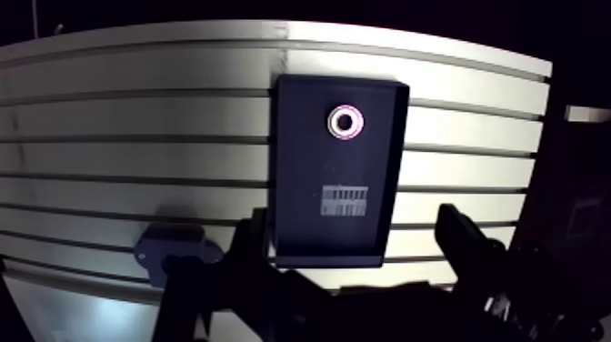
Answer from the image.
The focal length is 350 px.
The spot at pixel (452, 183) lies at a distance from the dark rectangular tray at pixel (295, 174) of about 19 cm.
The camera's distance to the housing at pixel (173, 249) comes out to 38 cm.
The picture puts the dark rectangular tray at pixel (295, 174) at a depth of 37 cm.
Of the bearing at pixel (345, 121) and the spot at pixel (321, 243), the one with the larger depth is the spot at pixel (321, 243).
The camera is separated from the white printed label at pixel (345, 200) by 38 cm.
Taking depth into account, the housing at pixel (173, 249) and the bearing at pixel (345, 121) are 24 cm apart.
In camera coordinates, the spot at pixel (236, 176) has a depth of 38 cm.
